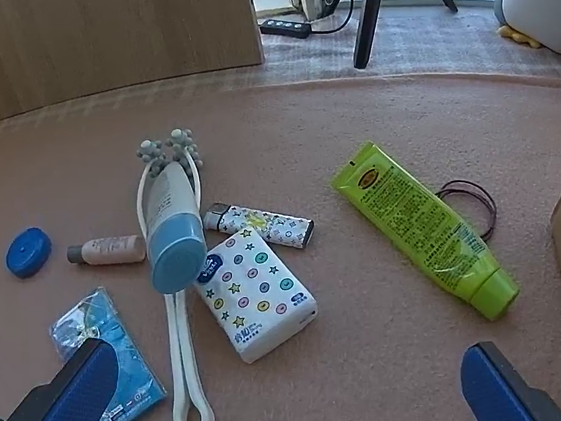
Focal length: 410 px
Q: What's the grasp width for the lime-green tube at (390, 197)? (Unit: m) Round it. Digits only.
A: 0.04
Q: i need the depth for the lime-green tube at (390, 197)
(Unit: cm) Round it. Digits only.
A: 28
